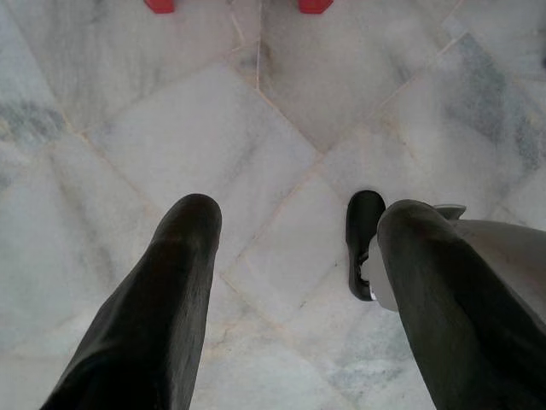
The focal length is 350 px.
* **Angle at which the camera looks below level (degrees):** 86°
